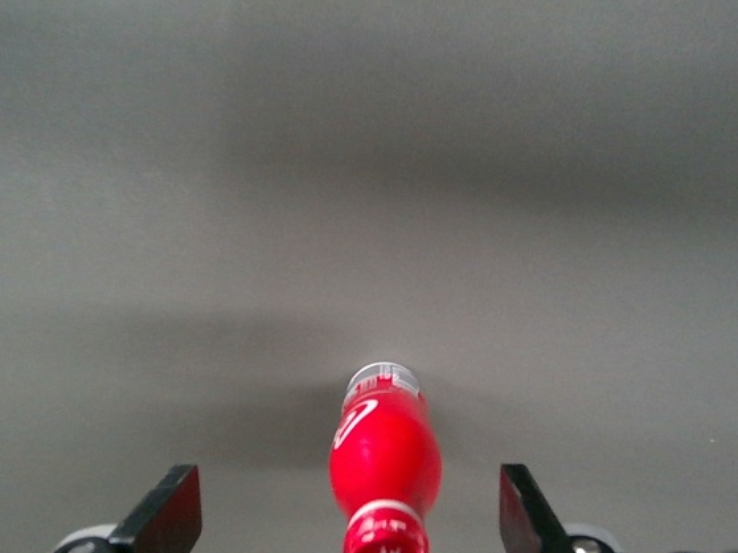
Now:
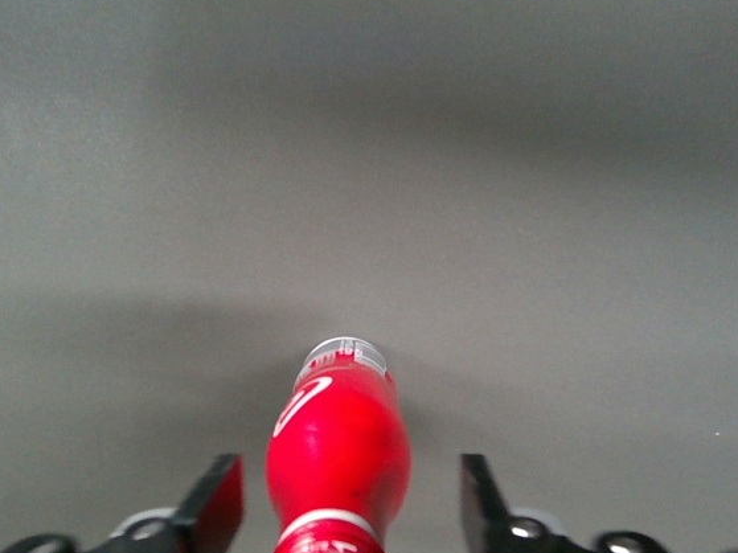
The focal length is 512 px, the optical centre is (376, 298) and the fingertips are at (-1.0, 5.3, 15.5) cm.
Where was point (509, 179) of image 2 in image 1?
[519, 225]
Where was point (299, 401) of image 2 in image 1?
[353, 421]
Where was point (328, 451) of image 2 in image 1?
[379, 458]
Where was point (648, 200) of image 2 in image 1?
[642, 239]
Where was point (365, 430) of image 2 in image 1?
[406, 441]
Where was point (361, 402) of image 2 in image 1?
[401, 420]
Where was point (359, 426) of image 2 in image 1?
[400, 438]
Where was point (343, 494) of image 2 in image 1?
[393, 490]
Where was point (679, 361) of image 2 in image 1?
[676, 376]
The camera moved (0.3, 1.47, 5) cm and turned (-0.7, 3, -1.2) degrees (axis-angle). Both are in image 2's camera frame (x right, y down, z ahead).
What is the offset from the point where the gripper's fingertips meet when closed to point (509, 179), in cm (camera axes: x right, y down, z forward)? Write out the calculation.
Same point in image 1: (519, 225)
Lens distortion: small
With the camera's turn undone = (519, 225) rotated by (0.7, -3, 1.2) degrees = (492, 222)
Shift in y = 222 − 179 = 43 px
Pixels from centre = 222 − 298 = -76 px
Depth = (focal length × move down − pixels from centre × move ahead) ÷ shift = (512 × 1.47 − (-76) × 5) ÷ 43 = (752.64 − (-380)) ÷ 43 = 1132.64 ÷ 43 = 26.3 cm
Right of the camera = (x − centre x) × depth ÷ focal length = (509 − 376) × 26.3 ÷ 512 = 6.8 cm
Down from the camera = (y − centre y) × depth ÷ focal length = (179 − 298) × 26.3 ÷ 512 = -6.1 cm
From the fingertips = (right, down, depth) − fingertips = (6.8, -6.1, 26.3) − (-1.0, 5.3, 15.5) = (7.8, -11.4, 10.8) cm
Is that point where the fingertips would close? no
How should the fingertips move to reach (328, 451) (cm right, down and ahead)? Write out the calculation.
Same point in image 1: (379, 458)
Lens distortion: small
With the camera's turn undone = (379, 458) rotated by (0.7, -3, 1.2) degrees = (349, 451)
Shift in x = 349 − 328 = 21 px
Pixels from centre = 349 − 376 = -27 px
Depth = (focal length × move right − pixels from centre × move ahead) ÷ shift = (512 × 0.3 − (-27) × 5) ÷ 21 = (153.6 − (-135)) ÷ 21 = 288.6 ÷ 21 = 13.7 cm
Right of the camera = (x − centre x) × depth ÷ focal length = (328 − 376) × 13.7 ÷ 512 = -1.3 cm
Down from the camera = (y − centre y) × depth ÷ focal length = (451 − 298) × 13.7 ÷ 512 = 4.1 cm
From the fingertips = (right, down, depth) − fingertips = (-1.3, 4.1, 13.7) − (-1.0, 5.3, 15.5) = (-0.3, -1.2, -1.8) cm
Is that point where the fingertips would close? maybe
